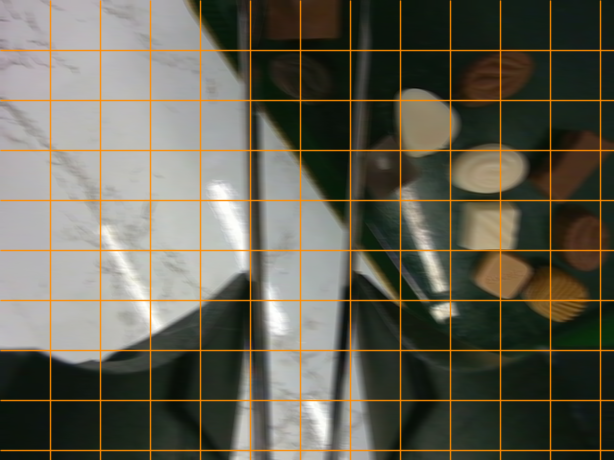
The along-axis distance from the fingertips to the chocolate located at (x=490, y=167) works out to 7.1 cm.
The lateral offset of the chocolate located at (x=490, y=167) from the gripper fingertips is 9.9 cm right.
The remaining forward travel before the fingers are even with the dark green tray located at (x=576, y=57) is 10.8 cm.
